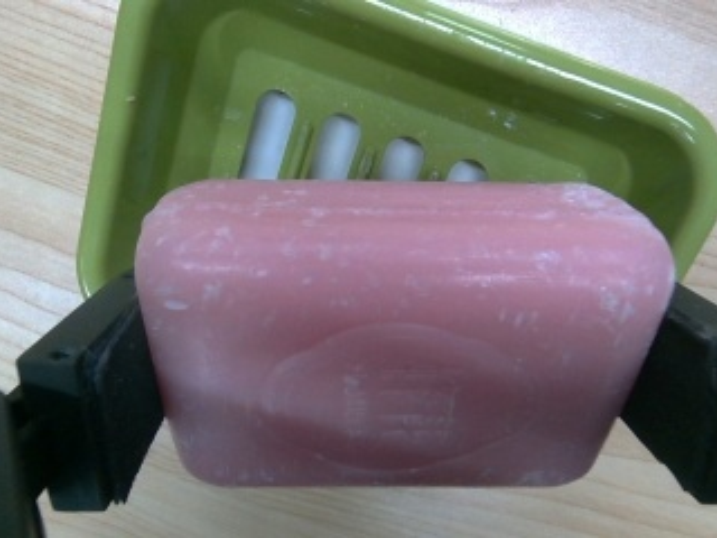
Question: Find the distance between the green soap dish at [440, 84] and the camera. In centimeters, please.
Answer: 11.2

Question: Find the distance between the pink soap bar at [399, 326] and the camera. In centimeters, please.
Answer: 6.3

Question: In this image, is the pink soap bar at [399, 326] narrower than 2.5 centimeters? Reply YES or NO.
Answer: NO

